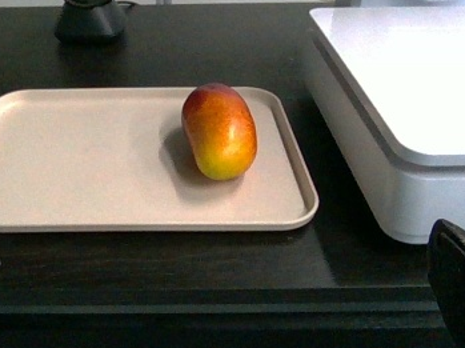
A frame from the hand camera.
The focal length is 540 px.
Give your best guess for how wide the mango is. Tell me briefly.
roughly 6.1 cm

